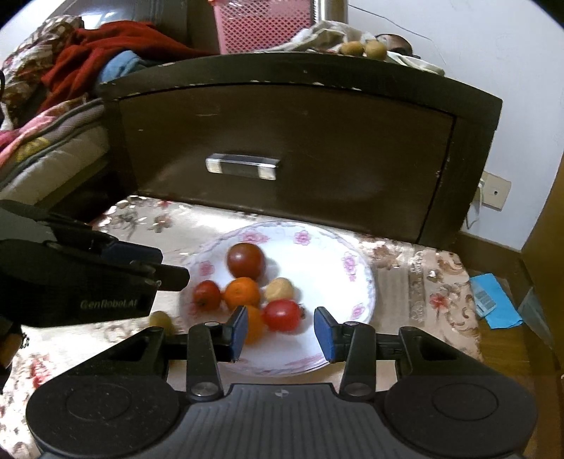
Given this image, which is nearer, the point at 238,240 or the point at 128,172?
the point at 238,240

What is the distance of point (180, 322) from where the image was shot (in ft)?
0.784

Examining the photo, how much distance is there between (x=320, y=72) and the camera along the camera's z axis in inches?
8.16

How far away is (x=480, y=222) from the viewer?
1.902 ft

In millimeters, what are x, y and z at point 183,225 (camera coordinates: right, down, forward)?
(-140, -34, 345)

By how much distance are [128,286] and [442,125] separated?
0.288m

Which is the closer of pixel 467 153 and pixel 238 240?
pixel 467 153

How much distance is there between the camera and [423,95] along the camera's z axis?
0.186 metres

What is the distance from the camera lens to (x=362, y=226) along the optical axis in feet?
0.990

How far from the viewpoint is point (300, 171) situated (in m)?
0.286

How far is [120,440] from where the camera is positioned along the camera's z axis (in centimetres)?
3.4

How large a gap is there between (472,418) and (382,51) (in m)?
0.303

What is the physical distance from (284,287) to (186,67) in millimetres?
274

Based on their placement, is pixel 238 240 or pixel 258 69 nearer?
pixel 258 69

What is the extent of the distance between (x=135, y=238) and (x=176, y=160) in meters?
0.126

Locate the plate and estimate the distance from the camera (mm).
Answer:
(328,247), 278 mm

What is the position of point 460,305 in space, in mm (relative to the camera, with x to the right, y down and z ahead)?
(192, 62, 232)

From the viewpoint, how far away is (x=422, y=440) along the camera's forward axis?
3.6 centimetres
